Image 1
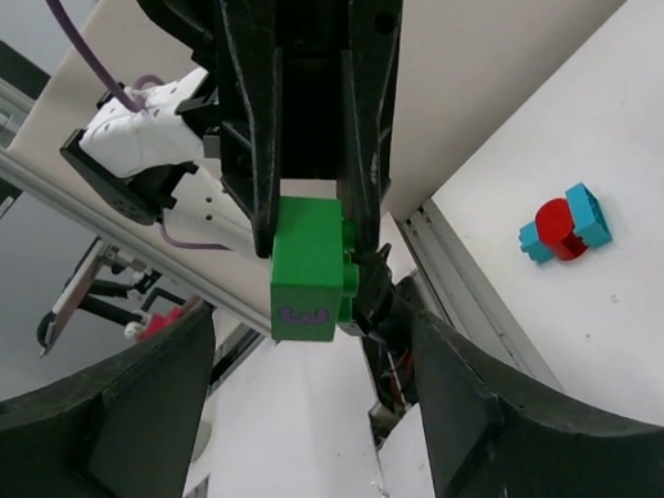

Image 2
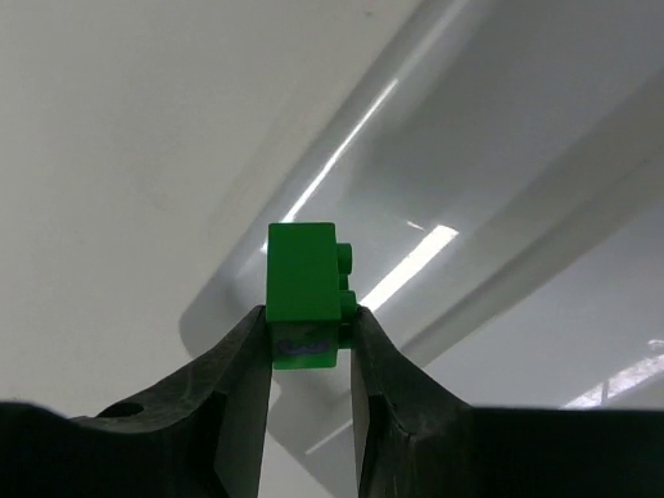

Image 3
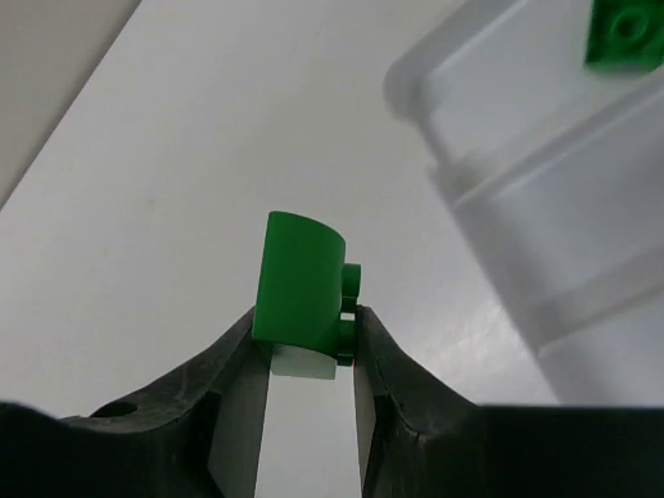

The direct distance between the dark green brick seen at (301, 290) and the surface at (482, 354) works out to 0.186 meters.
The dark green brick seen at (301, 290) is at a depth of 0.121 meters.
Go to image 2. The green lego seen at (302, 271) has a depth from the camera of 0.136 meters.
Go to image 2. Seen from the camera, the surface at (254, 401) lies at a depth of 0.110 meters.
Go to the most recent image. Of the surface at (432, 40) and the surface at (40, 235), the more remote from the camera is the surface at (40, 235).
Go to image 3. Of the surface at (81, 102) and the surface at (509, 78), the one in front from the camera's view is the surface at (509, 78).
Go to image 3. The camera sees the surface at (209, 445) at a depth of 0.073 meters.
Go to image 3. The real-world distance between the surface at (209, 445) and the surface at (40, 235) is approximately 0.541 meters.
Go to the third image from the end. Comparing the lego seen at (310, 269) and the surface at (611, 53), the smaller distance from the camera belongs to the lego seen at (310, 269).
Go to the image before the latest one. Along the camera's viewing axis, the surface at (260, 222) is 0.213 meters out.
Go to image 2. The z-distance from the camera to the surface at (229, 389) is 0.086 meters.
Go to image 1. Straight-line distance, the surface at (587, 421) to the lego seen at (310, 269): 0.078 meters.
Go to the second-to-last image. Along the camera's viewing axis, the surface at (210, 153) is 0.217 meters out.
